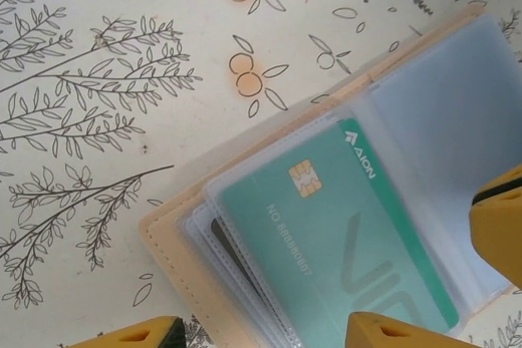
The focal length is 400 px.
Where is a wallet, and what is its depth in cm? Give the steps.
Pixel: (368, 181)
Endpoints: (300, 105), (458, 329)
Size in the image = √((458 − 300)² + (329 − 105)²) = 274 px
True size ≈ 10.3 cm
Depth = focal length × true size / size in the image = 400 × 10.3 / 274 = 15.0 cm
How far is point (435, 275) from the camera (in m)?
0.144
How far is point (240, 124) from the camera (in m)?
0.144
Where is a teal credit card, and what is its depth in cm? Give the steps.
Pixel: (317, 217)
Endpoints: (276, 301), (412, 224)
Size in the image = √((412 − 276)² + (301 − 224)²) = 156 px
True size ≈ 5.6 cm
Depth = focal length × true size / size in the image = 400 × 5.6 / 156 = 14.4 cm
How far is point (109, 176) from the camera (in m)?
0.135
